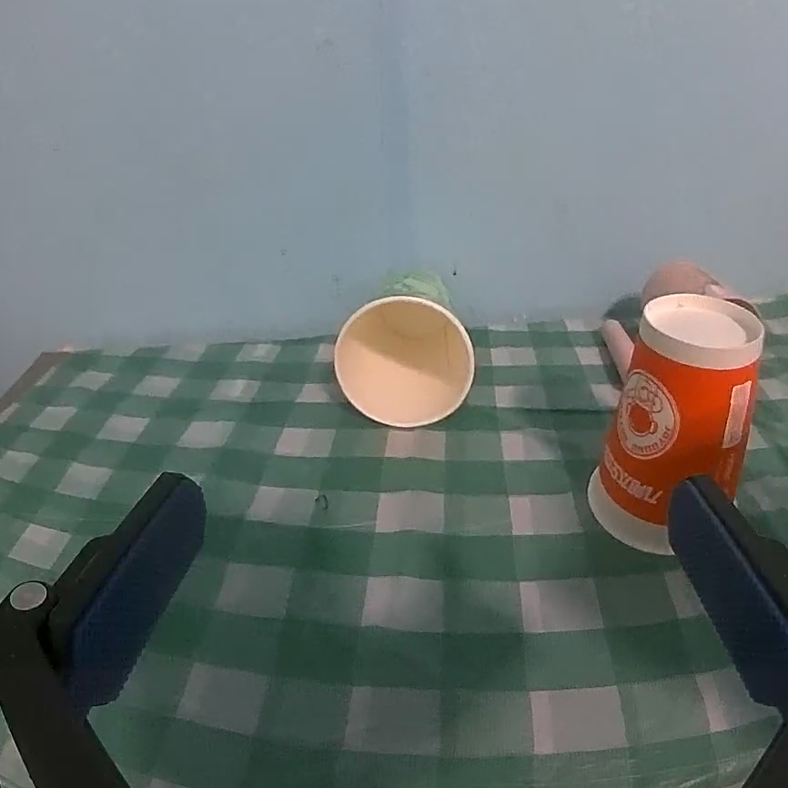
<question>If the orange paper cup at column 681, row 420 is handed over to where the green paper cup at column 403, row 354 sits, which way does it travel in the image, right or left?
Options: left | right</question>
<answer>left</answer>
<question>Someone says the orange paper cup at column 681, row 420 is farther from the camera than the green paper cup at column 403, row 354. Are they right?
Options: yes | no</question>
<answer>no</answer>
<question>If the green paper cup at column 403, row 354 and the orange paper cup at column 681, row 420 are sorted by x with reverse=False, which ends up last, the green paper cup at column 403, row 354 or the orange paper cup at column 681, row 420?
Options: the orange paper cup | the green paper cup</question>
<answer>the orange paper cup</answer>
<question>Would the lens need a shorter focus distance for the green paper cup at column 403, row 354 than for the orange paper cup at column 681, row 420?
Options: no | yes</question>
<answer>no</answer>
